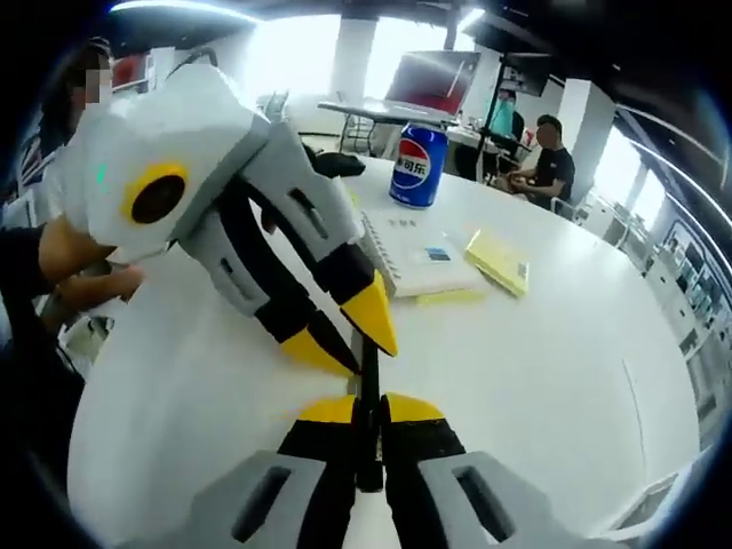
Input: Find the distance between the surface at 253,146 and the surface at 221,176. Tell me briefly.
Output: Close to 0.7 inches.
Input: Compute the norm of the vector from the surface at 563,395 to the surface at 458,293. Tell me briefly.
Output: Approximately 5.5 inches.
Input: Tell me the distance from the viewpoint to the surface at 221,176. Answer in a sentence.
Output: The depth is 3.1 inches.
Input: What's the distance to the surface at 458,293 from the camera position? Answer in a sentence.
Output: It's 8.1 inches away.
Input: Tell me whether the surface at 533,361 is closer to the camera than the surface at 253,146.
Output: No.
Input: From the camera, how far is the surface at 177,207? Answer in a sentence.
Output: The surface at 177,207 sits about 2.7 inches away.
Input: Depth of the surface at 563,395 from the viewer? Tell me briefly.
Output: Roughly 5.6 inches from the viewpoint.
